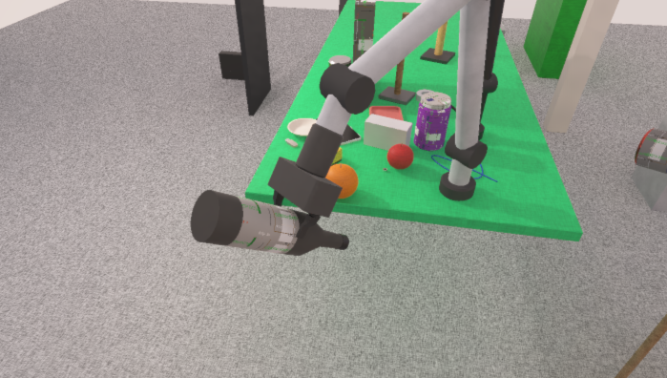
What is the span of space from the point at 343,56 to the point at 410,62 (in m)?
0.37

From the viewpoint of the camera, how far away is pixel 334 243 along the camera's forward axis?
784mm

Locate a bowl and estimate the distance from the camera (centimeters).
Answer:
(301, 126), 125.8 centimeters

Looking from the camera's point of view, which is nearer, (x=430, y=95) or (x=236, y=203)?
(x=236, y=203)

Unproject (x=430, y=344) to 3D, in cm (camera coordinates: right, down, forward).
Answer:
(39.2, 62.5, 173.6)

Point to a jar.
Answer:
(432, 121)

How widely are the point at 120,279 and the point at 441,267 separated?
151.0 centimetres

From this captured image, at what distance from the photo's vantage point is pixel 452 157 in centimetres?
95.8

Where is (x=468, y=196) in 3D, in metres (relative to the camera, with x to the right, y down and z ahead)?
(0.310, 0.016, 0.993)

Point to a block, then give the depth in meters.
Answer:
(385, 132), 1.137 meters

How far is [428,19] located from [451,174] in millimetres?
411

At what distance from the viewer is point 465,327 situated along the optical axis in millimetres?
1798

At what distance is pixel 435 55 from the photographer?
1.67 meters

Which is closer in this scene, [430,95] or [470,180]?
[470,180]

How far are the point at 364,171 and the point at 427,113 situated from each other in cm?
21.9

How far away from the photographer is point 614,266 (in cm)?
208.0

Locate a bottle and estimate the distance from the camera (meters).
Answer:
(257, 226), 0.629 meters

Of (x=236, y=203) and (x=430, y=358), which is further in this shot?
(x=430, y=358)

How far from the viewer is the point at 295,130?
124.0 centimetres

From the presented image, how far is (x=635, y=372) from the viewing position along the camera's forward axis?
1656 millimetres

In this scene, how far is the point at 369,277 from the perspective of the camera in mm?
2005
